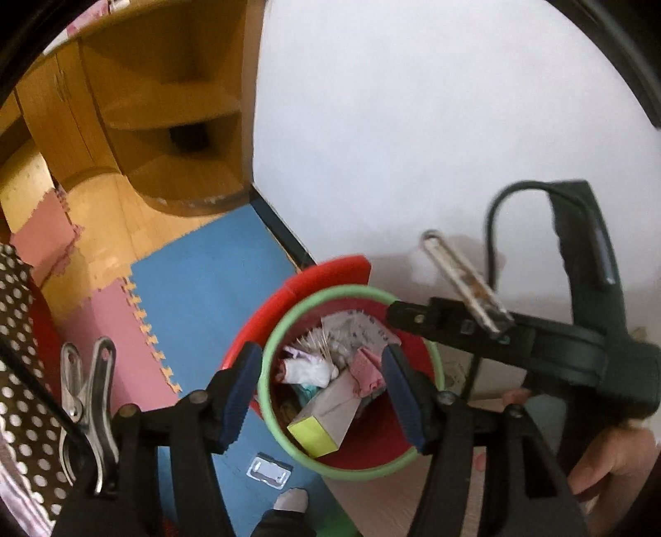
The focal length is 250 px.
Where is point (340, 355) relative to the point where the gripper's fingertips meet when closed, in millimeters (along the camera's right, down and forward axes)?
(29, 72, 211)

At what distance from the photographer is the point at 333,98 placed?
329 mm

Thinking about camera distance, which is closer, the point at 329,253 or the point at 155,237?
the point at 329,253

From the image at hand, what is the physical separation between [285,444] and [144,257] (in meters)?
0.864

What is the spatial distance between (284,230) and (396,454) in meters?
0.682

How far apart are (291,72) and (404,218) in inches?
13.95

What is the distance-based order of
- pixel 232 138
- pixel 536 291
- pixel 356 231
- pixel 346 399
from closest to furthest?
1. pixel 536 291
2. pixel 346 399
3. pixel 356 231
4. pixel 232 138

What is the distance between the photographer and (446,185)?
265mm

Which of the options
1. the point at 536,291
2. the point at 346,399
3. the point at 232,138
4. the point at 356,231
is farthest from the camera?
the point at 232,138

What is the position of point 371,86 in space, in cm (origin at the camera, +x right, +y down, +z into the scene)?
(7.0, -25.9, 26.1)

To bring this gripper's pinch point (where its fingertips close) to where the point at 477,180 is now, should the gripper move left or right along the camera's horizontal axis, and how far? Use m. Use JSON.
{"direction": "right", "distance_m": 0.175}

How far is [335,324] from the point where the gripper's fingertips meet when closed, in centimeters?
22.0

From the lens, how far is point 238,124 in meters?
0.594

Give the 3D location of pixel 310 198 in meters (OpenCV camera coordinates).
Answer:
(-0.022, -0.187, 0.558)

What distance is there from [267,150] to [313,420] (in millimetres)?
635

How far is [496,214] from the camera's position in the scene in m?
0.224

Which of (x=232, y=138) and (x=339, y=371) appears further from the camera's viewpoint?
(x=232, y=138)

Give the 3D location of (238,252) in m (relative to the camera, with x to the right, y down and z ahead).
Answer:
(-0.281, -0.095, 0.840)

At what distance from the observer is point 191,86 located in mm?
553

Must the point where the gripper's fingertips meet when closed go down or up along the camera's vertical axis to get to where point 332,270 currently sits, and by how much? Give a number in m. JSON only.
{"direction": "up", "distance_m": 0.047}

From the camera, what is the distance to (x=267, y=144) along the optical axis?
593 mm

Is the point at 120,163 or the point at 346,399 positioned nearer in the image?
the point at 346,399

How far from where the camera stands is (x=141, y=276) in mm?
748

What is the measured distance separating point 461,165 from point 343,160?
0.220 meters

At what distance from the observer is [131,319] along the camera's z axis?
0.680 m

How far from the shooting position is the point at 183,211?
0.834 m

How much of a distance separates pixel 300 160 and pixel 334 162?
0.121 metres
